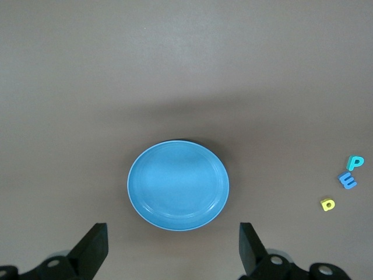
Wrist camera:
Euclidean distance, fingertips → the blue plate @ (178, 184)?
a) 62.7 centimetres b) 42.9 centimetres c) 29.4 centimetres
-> c)
